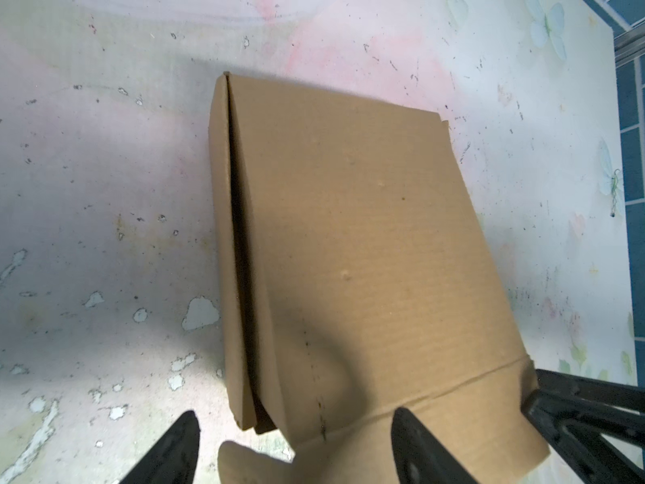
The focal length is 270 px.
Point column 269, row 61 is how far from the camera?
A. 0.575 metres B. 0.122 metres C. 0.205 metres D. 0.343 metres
C
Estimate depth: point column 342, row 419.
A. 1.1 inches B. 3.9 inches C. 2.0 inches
B
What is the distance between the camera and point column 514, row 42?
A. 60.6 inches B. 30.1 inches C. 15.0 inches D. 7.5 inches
C
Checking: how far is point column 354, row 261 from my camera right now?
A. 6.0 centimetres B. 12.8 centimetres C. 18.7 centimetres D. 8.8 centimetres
B
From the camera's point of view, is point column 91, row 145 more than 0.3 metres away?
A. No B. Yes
A
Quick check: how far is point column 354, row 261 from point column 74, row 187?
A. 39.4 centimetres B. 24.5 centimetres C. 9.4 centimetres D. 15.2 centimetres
D
